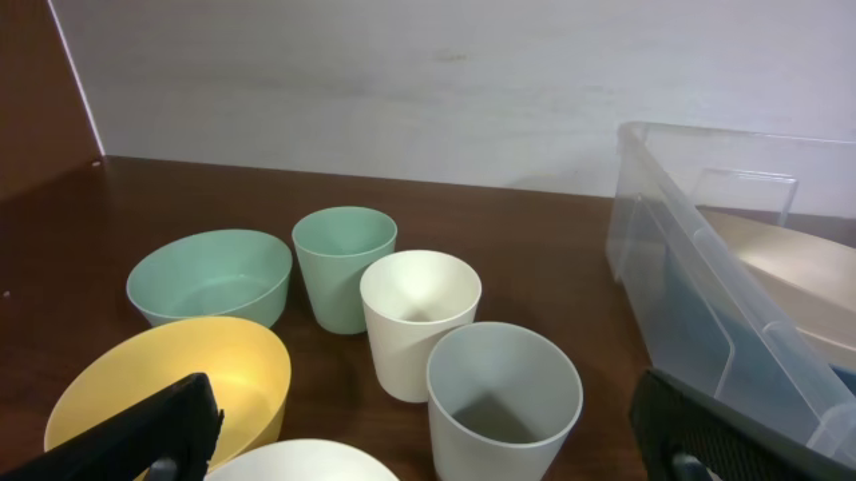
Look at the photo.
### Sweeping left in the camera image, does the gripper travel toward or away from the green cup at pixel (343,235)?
toward

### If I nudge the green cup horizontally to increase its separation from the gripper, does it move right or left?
left

